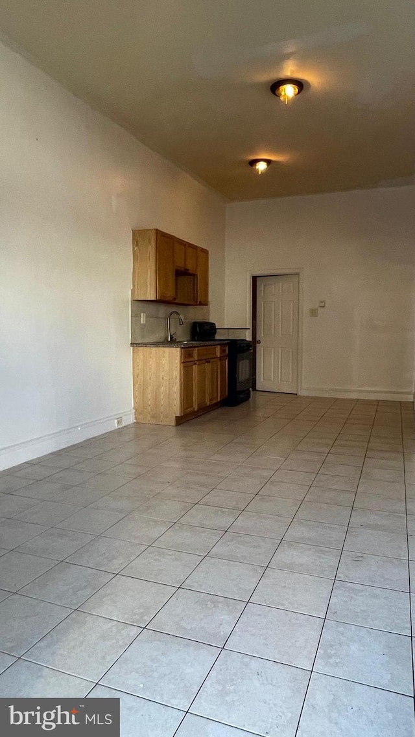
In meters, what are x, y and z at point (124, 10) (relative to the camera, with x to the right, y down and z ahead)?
(-0.54, -2.34, 3.20)

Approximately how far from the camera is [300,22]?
3.32 m

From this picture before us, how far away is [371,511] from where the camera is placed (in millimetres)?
2910

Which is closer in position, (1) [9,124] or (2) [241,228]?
(1) [9,124]

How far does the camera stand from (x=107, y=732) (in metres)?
1.35

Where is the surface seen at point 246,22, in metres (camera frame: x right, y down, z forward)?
(0.26, -2.35, 3.33)

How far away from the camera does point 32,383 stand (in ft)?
13.0

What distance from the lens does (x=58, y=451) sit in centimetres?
424

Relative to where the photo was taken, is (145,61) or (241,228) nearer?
(145,61)

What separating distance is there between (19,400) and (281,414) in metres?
3.30

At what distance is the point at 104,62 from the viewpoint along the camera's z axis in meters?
3.85

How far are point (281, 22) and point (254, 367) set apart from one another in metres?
5.51

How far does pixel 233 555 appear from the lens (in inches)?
92.4

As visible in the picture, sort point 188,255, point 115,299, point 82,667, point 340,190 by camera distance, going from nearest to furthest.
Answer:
point 82,667 < point 115,299 < point 188,255 < point 340,190

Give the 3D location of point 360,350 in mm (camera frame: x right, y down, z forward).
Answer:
(2331, -271, 7477)

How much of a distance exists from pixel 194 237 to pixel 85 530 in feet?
17.1

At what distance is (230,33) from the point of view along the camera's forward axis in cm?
346

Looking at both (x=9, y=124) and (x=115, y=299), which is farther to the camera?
(x=115, y=299)

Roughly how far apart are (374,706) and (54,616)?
1.15 m

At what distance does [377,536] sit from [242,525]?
70 cm

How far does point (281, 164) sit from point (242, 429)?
11.3 feet

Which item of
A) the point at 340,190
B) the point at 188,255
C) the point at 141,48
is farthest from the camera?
the point at 340,190

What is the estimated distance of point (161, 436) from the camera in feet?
15.9
